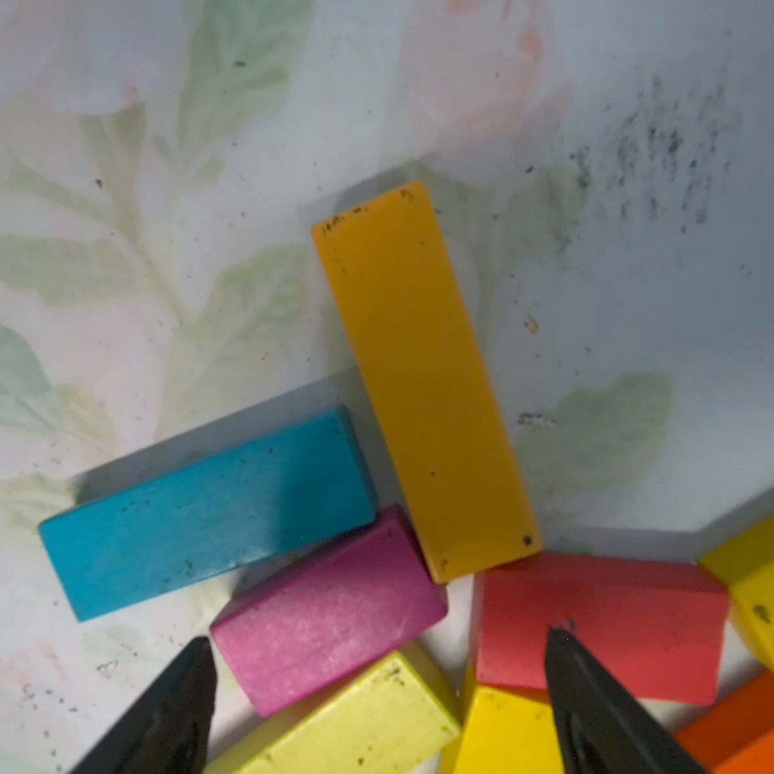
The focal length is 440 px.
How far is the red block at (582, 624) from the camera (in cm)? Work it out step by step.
Real size ≈ 6.4 cm
Opposite edges: (471, 614), (724, 637)
Apparent size = √((724 - 471)² + (637 - 614)²) = 254 px
Depth = focal length · real size / apparent size = 440 · 6.4 / 254 = 11.1 cm
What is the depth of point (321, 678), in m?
0.12
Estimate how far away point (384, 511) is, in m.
0.13
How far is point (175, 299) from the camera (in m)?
0.13
